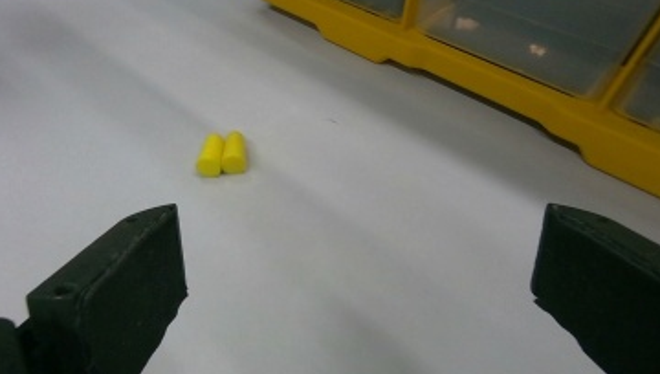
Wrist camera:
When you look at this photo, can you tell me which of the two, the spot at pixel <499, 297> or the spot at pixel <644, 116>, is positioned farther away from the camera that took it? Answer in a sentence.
The spot at pixel <644, 116> is further.
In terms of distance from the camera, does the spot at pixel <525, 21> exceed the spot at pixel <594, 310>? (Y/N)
Y.
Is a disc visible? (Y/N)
N.
